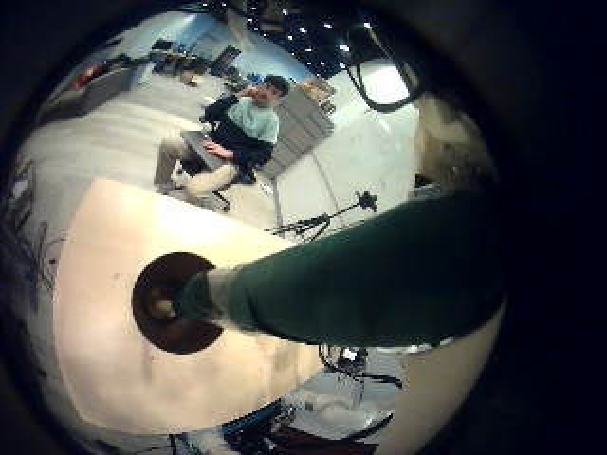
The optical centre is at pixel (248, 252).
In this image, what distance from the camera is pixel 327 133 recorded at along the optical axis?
139.2cm

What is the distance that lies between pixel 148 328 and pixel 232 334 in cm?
36.9

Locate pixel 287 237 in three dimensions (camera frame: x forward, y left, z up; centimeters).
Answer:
(175.5, -46.1, 18.5)

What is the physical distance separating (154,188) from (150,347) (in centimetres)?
122.8

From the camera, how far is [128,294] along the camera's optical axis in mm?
269

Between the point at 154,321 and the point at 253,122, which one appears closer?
the point at 154,321

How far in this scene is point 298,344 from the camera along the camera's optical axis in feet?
1.926

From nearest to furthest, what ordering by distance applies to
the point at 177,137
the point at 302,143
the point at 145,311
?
the point at 145,311
the point at 177,137
the point at 302,143

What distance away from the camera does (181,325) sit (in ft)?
0.411

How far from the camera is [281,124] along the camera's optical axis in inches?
53.16

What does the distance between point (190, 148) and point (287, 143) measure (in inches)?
62.19

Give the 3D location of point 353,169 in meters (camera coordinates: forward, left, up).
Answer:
(1.153, -1.088, 0.880)

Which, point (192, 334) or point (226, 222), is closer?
point (192, 334)

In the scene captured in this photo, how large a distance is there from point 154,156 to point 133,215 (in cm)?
128.8

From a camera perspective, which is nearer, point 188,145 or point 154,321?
point 154,321

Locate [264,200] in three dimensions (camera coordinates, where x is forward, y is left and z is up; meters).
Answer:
(1.966, -0.197, 0.759)

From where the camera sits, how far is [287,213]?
72.85 inches

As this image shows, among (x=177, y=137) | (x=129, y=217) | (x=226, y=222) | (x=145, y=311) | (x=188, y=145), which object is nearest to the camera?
(x=145, y=311)

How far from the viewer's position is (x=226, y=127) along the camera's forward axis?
0.737 metres

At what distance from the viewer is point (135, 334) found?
24.9cm

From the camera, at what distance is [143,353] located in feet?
0.797

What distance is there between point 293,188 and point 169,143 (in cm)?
166.7

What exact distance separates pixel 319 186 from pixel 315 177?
172mm
